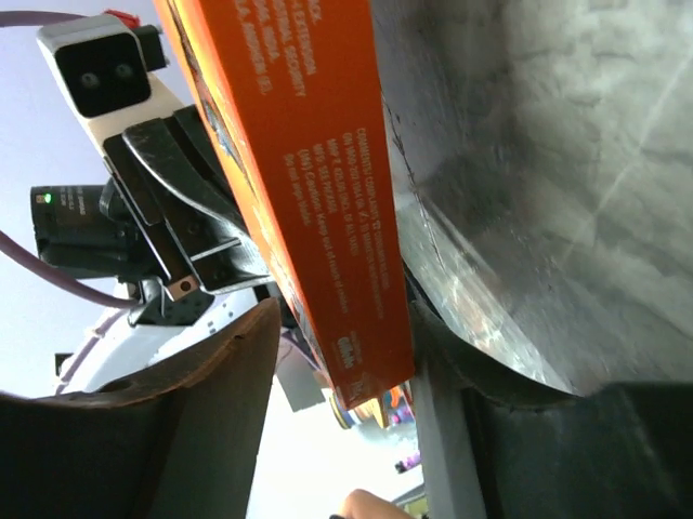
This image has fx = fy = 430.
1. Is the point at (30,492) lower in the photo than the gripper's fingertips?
Yes
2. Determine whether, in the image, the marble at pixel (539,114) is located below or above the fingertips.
Above
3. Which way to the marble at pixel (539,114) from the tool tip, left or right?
Right
